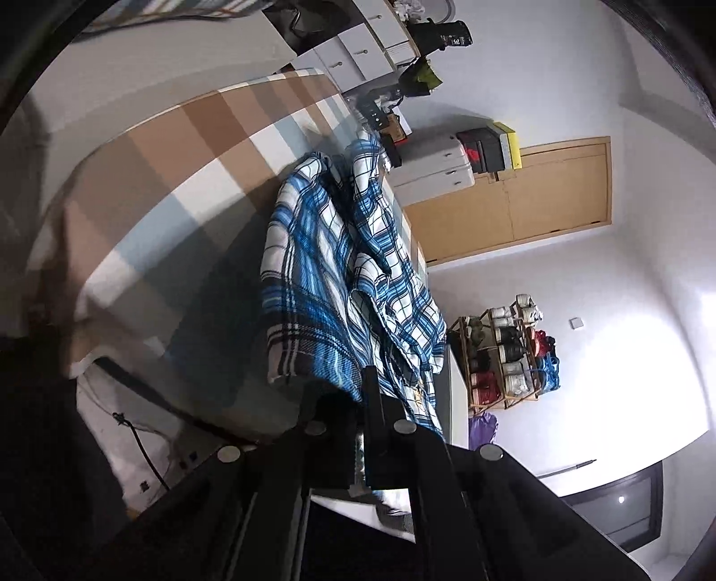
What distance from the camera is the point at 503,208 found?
78.45 inches

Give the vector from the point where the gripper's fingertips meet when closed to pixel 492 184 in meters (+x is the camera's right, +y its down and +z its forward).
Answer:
(1.078, -1.024, 1.743)

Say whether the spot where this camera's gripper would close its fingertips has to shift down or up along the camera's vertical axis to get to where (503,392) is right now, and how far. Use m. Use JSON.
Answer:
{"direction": "down", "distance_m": 0.475}

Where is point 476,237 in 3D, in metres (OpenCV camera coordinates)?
(1.052, -0.627, 2.248)

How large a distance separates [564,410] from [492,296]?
3.704 ft

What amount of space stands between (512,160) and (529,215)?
70.7cm

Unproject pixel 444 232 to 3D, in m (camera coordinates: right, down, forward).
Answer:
(0.756, -0.667, 2.287)

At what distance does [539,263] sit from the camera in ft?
6.704

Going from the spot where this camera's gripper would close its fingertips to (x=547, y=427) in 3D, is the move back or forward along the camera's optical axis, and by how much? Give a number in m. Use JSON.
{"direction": "forward", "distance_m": 1.120}

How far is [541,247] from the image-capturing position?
2.126m

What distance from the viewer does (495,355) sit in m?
1.548

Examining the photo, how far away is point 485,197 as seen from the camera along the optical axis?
1965 mm

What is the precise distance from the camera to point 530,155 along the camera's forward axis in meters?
1.608

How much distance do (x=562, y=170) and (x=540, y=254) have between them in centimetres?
80.8

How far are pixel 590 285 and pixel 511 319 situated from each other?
917 millimetres

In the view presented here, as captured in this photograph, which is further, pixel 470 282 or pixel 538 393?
pixel 470 282

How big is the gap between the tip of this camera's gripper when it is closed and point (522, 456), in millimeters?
1681

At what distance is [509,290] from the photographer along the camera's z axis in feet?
6.745

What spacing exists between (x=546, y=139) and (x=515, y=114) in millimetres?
326

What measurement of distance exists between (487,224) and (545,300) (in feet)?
2.680

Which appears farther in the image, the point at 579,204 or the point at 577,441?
the point at 579,204

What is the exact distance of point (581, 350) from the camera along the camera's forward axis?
4.602ft

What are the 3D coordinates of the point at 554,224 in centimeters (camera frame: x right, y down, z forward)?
(175.8, -75.1, 193.4)

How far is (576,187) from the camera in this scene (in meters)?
1.634

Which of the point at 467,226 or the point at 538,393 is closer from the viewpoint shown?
the point at 538,393
